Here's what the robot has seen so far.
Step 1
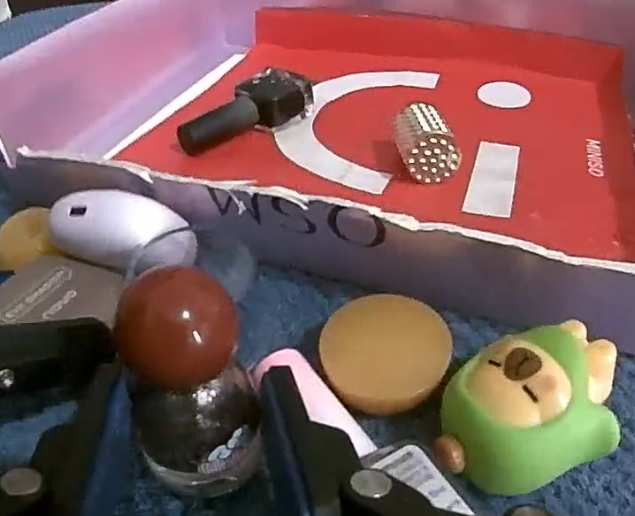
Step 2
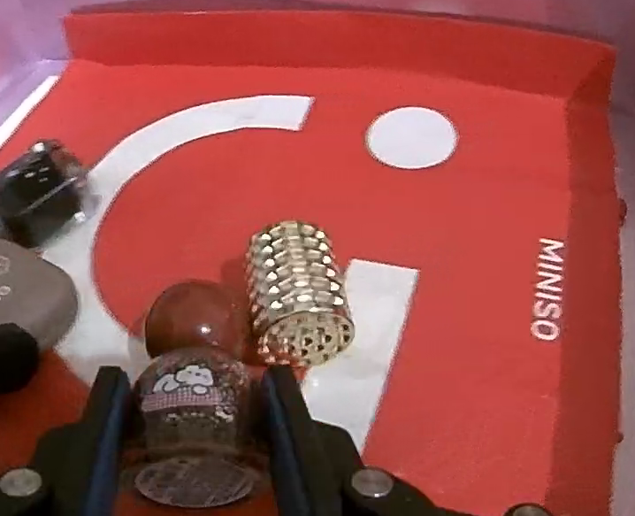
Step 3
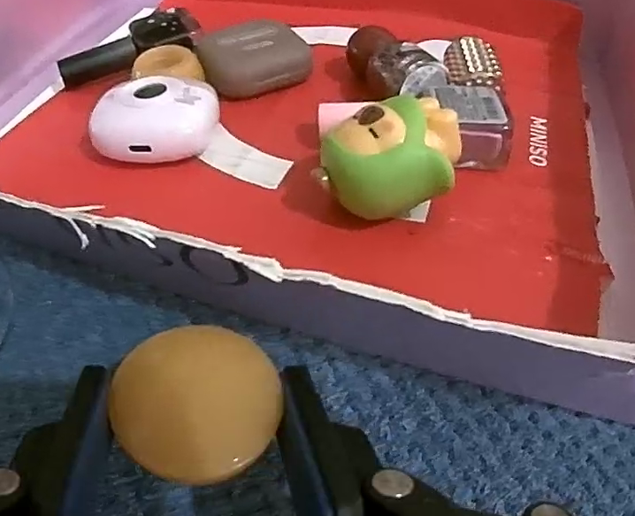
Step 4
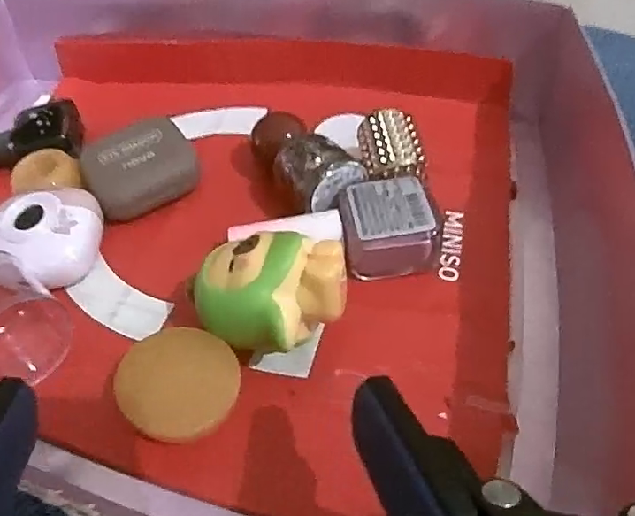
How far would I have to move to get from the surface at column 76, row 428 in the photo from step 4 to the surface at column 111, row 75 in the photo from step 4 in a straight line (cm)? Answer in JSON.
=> {"value_cm": 21.1}
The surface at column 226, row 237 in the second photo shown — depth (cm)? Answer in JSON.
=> {"value_cm": 17.5}
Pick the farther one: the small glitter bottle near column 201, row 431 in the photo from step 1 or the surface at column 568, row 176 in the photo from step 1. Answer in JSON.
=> {"value": "surface at column 568, row 176 in the photo from step 1"}
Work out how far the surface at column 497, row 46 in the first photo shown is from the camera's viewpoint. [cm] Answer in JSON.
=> {"value_cm": 31.6}
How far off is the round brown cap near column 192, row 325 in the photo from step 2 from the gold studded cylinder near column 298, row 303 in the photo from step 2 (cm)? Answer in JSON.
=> {"value_cm": 2.5}
